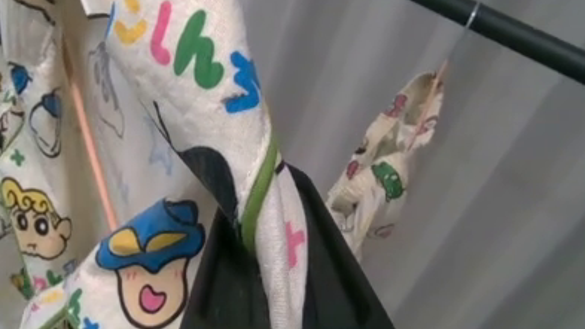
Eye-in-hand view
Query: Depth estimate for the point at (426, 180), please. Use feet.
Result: 4.2 feet
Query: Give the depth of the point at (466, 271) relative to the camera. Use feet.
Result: 4.1 feet
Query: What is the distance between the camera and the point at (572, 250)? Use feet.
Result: 3.5 feet
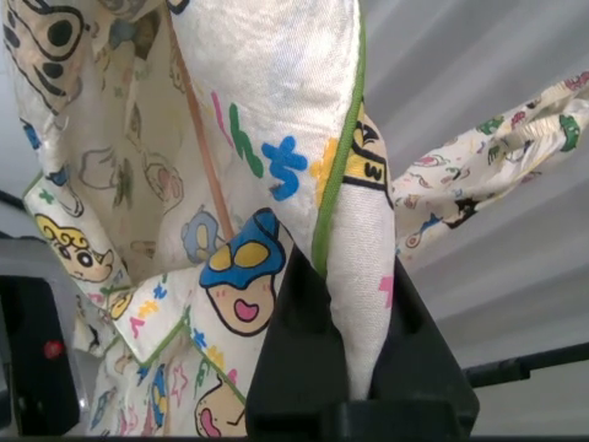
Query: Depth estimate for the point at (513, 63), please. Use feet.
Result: 3.7 feet
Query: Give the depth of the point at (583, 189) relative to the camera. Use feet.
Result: 3.3 feet
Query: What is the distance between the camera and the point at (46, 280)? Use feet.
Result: 2.4 feet
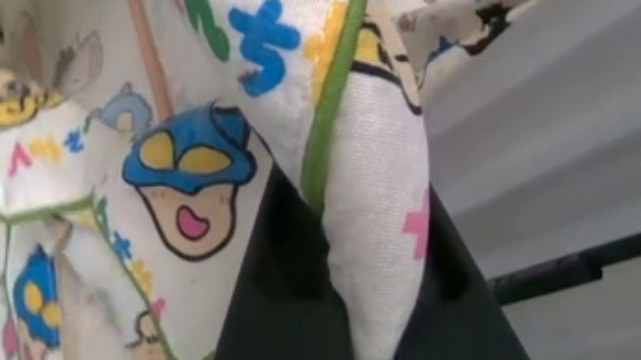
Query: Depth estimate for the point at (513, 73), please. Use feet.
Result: 4.3 feet
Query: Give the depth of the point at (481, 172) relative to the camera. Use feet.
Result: 4.7 feet
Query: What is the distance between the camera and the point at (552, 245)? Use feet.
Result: 4.3 feet
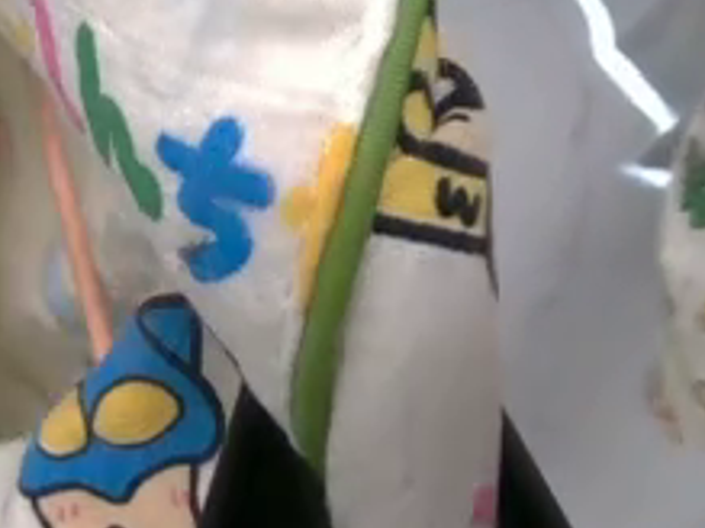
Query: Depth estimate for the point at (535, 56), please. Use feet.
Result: 5.0 feet
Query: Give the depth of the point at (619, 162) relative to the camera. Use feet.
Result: 4.9 feet
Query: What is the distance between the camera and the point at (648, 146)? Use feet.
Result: 5.0 feet
